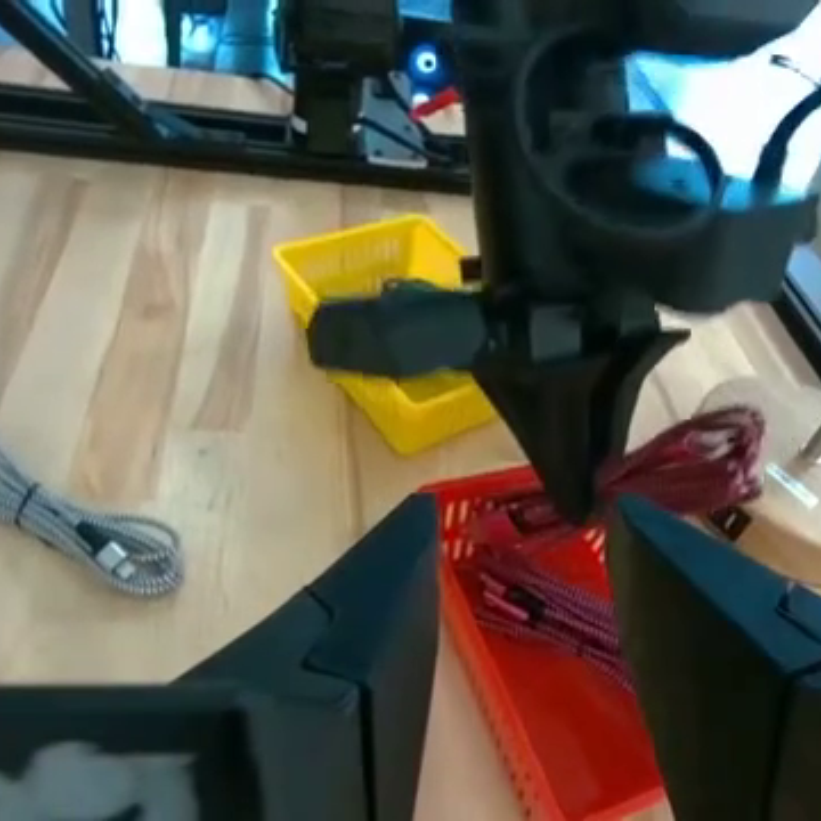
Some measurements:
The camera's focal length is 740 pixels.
TCP delta to the red basket at (566,719) (mm): right by 33, down by 189, forward by 162
forward end effector travel left to the yellow basket at (343,263) (mm): 393
the yellow basket at (343,263) horizontal offset from tool tip (mm): left by 93
